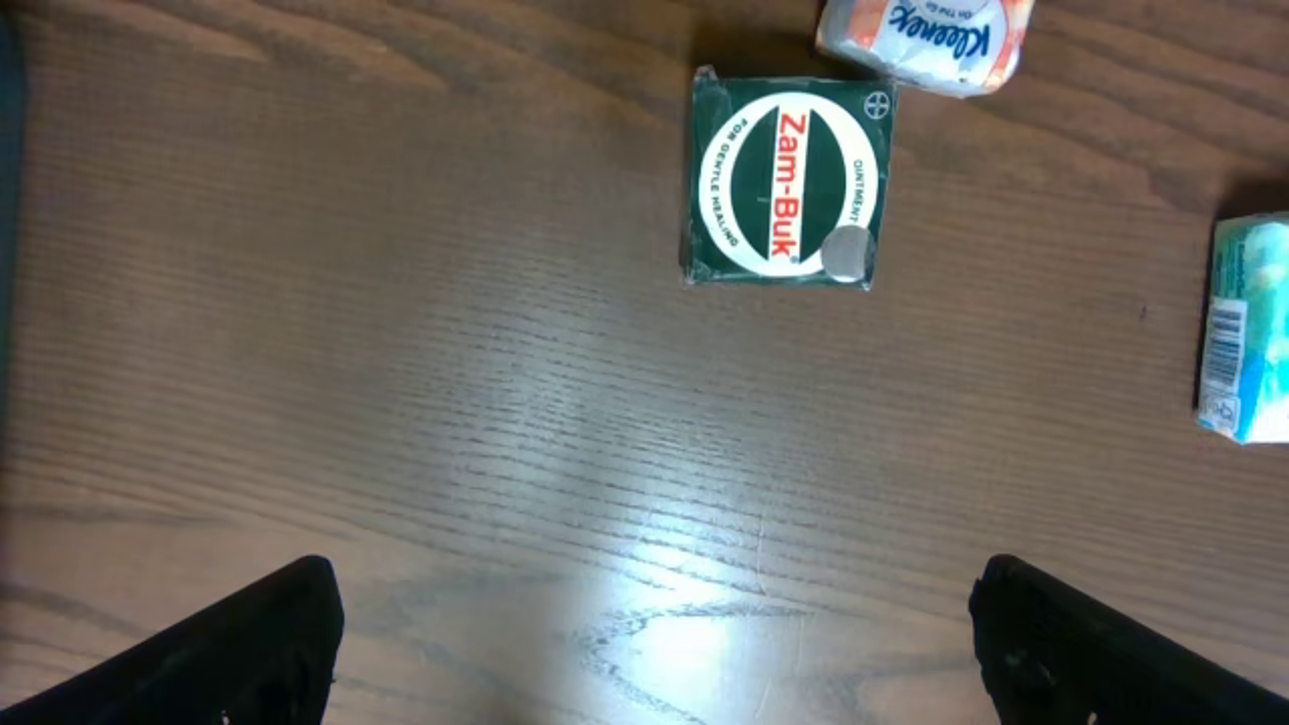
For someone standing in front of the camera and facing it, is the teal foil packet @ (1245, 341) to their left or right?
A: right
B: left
B
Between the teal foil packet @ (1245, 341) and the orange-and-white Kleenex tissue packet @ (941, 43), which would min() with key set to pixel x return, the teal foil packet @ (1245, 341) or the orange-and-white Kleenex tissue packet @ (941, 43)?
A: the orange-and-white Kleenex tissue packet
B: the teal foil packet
A
